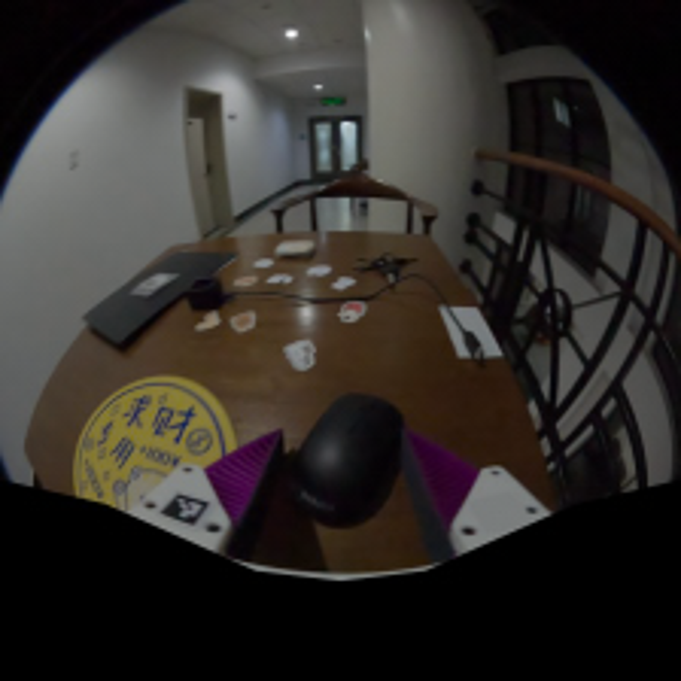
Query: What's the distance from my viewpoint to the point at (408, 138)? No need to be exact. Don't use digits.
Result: one hundred six centimetres
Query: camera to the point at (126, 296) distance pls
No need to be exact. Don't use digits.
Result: thirty-nine centimetres
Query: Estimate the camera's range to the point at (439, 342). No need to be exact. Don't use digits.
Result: twenty-nine centimetres
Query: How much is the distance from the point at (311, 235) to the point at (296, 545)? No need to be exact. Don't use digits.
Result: fifty-eight centimetres
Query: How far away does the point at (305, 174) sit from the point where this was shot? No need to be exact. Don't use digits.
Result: five hundred seventy-three centimetres
